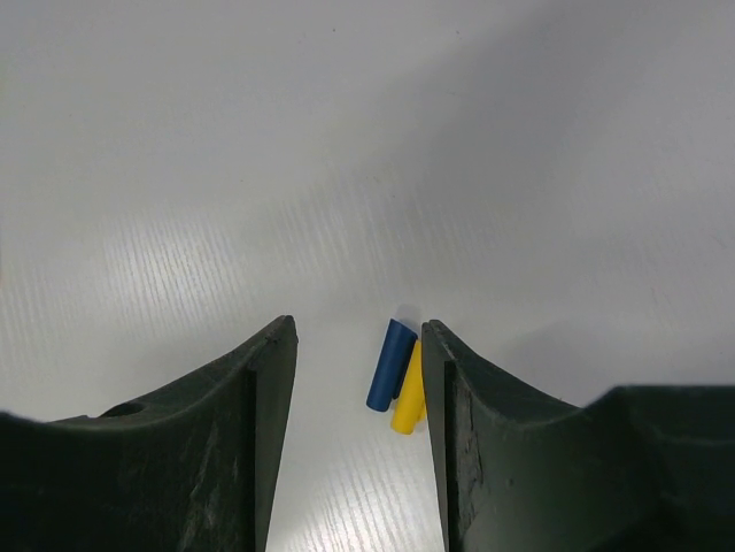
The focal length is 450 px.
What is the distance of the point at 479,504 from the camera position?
0.067 meters

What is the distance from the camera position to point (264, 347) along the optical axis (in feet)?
0.374

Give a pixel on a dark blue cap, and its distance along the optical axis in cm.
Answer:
(391, 365), 20.5 cm

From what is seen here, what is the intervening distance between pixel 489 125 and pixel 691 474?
0.200m

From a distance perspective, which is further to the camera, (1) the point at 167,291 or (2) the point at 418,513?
(1) the point at 167,291

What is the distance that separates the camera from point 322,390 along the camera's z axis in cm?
21.7

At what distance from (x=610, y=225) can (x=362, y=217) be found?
112mm

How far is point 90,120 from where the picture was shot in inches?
9.69

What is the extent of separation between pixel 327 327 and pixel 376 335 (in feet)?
0.078

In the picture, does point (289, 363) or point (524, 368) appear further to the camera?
point (524, 368)

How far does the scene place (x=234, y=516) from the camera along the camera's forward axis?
8.8cm

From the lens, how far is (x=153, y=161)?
238mm

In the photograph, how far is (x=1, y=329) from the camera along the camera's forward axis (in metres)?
0.249

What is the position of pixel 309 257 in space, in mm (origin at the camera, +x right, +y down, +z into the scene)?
(-33, -8, 222)

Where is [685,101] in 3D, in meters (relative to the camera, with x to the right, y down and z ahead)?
(0.136, -0.075, 0.196)

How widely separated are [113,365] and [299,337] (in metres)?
0.104

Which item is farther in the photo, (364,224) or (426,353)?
(364,224)

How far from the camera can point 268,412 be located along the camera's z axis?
0.375 feet

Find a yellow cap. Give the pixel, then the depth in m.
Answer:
(409,400), 0.204 m
